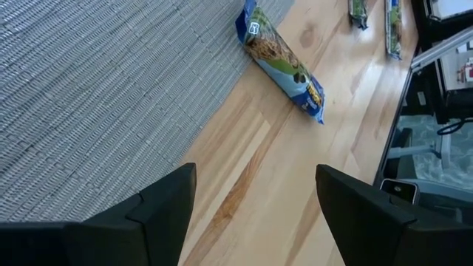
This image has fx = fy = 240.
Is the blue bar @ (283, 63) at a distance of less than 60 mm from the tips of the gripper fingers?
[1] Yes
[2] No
[2] No
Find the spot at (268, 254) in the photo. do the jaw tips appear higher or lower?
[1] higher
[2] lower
[1] higher
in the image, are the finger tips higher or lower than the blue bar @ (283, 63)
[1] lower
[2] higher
[1] lower
